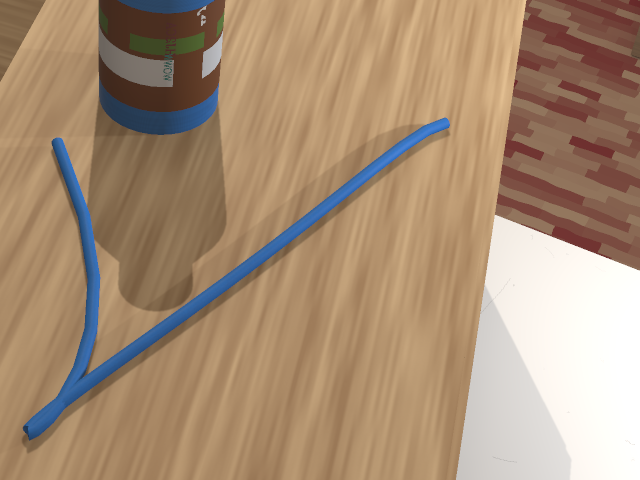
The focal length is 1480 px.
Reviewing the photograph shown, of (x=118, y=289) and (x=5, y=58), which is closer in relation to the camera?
(x=118, y=289)

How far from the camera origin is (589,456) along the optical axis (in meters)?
0.90

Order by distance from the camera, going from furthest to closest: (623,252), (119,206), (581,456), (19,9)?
(623,252), (19,9), (581,456), (119,206)

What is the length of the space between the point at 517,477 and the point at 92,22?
14.33 inches

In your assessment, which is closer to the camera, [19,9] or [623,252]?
[19,9]

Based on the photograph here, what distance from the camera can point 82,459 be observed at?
599mm

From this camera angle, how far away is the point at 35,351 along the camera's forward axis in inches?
25.04

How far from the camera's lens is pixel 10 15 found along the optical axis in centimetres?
96.5

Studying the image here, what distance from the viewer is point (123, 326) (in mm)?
651

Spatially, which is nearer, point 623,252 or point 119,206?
point 119,206

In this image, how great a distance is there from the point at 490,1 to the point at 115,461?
0.39 m

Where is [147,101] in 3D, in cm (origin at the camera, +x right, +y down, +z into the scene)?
(-8.5, -6.8, 72.9)

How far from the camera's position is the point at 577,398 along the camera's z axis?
0.93 metres

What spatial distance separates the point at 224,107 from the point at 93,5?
10.9cm

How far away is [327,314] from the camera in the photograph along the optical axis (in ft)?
2.19

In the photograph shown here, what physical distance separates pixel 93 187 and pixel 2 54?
0.31m

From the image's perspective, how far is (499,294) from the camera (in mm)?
991

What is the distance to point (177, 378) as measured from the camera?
0.63 metres

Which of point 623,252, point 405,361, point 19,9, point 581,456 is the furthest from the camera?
point 623,252

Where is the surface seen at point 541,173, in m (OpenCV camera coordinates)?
(0.307, -0.092, 2.051)

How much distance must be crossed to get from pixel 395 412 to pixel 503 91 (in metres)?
0.24

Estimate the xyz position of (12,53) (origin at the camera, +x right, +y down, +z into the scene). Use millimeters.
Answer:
(-205, -124, 986)

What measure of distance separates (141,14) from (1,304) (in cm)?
15.1
